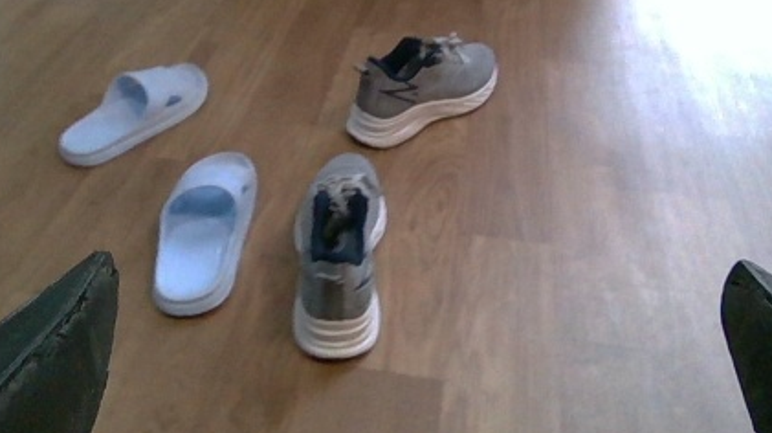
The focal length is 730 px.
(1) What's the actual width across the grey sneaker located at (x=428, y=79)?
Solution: 11.2 cm
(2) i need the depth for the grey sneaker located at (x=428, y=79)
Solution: 97.8 cm
